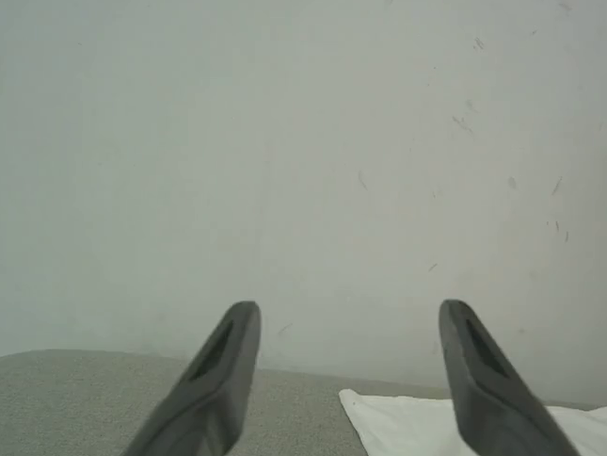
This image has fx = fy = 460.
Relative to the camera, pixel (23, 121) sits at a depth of 25.6 inches.
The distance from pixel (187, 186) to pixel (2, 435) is 13.6 inches.
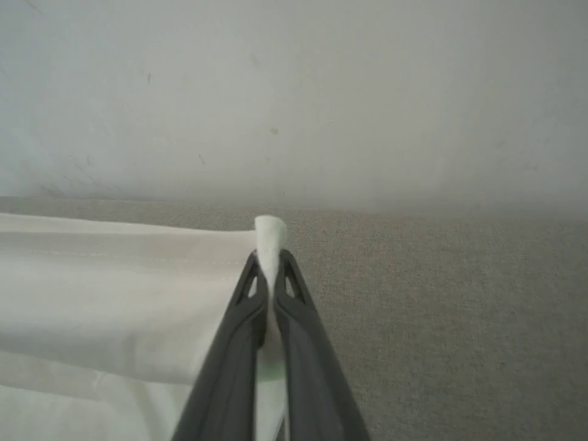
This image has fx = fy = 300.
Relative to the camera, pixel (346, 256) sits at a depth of 12.0 inches.
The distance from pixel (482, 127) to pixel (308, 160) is 8.3 inches.
